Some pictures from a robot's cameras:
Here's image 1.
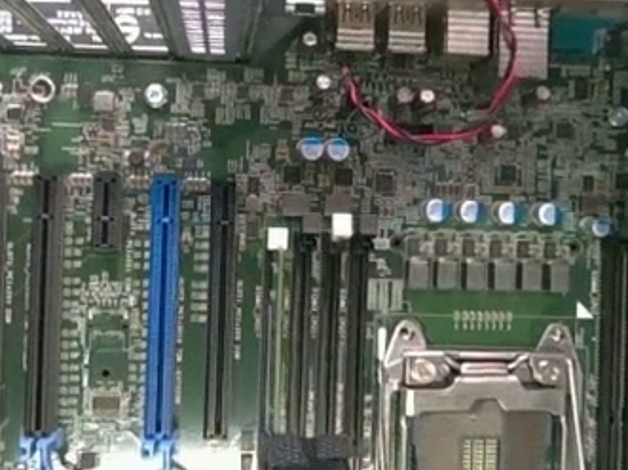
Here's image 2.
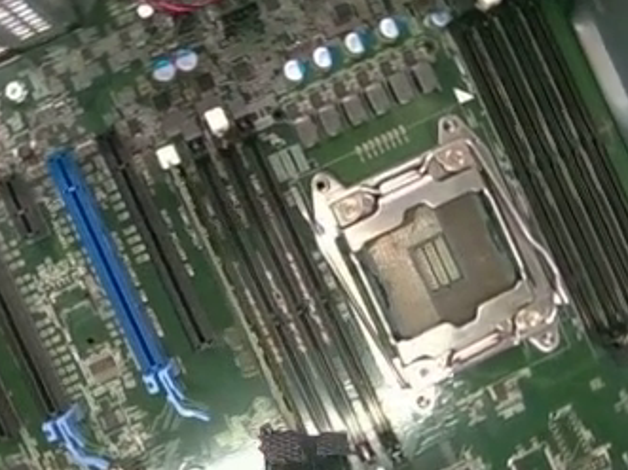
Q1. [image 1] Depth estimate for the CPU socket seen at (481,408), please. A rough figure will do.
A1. Looks like 279 mm.

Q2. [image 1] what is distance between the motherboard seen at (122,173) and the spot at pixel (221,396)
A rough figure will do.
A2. About 87 mm.

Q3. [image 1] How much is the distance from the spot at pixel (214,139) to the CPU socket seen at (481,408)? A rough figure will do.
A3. Roughly 137 mm in a straight line.

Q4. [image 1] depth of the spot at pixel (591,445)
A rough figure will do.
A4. That's 288 mm.

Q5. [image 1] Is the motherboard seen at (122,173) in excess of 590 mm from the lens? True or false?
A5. False

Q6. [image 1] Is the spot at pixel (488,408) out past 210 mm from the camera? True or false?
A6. True

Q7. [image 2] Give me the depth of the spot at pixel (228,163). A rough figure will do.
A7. Looks like 284 mm.

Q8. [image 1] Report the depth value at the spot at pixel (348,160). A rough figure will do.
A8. Its depth is about 272 mm.

